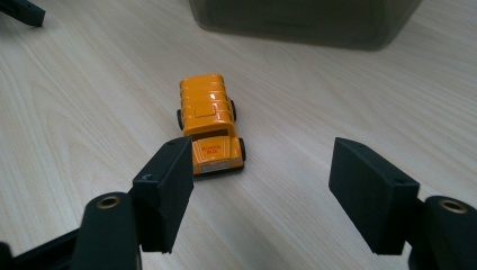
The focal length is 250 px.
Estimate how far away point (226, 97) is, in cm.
15.9
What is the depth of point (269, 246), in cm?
14.0
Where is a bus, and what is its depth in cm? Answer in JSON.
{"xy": [209, 124], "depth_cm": 14.3}
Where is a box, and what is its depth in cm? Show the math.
Position in the image: (304, 19)
Edges: (198, 25), (404, 25)
Size in pixels = 404 - 198 = 206 px
Real size ~ 18.8 cm
Distance from the camera = focal length * real size / size in pixels = 250 * 18.8 / 206 = 22.8 cm
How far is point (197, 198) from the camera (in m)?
0.16
